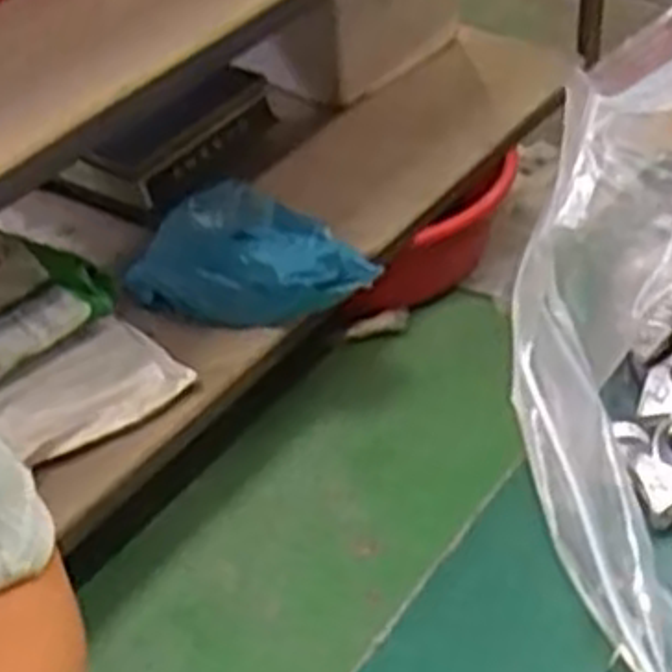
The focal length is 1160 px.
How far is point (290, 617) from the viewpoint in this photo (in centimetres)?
125.1

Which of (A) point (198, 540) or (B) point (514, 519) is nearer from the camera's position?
(B) point (514, 519)

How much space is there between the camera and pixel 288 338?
134.2 centimetres

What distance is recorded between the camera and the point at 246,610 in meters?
1.271

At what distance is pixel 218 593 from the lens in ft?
4.266

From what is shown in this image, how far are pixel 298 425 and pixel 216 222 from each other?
31.3 cm

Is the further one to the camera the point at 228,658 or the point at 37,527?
the point at 228,658

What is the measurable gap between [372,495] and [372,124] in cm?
57.9

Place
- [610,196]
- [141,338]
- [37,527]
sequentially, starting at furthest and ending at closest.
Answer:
[141,338]
[610,196]
[37,527]

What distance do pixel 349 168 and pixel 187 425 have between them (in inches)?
20.45

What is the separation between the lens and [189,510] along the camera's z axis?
142.4cm

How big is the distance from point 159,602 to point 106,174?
563 millimetres

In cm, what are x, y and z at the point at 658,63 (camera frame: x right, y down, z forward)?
(11.6, -9.8, 43.6)

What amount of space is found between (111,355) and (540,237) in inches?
37.25

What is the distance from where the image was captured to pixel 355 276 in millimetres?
1332

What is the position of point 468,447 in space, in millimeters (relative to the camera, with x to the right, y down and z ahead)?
(161, 137, 1434)

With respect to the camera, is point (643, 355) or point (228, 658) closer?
point (643, 355)

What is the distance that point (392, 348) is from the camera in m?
1.587

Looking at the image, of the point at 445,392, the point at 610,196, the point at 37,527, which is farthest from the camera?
the point at 445,392

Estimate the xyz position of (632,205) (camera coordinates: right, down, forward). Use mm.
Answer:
(108, -47, 438)

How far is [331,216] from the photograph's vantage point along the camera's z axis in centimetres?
159.6

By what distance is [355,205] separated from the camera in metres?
1.595

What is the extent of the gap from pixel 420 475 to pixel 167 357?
1.129 feet
